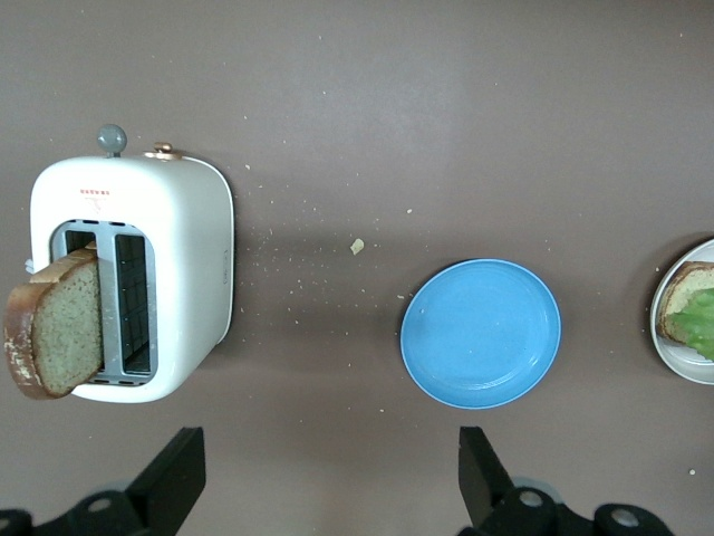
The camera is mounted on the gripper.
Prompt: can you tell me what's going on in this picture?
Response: a robot gripper is over a crumb-covered grey surface with a white toaster that has bread sticking out of it, a blue plate, and a white plate with bread and lettuce at the right edge.

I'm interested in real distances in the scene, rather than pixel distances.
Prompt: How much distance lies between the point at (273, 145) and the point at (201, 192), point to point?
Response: Approximately 11.8 cm.

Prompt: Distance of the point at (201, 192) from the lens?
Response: That's 41.3 cm.

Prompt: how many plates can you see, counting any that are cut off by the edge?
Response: there are two plates.

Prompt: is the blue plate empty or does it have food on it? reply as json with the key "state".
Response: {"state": "empty"}

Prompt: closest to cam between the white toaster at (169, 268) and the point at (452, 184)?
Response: The white toaster at (169, 268), it seems.

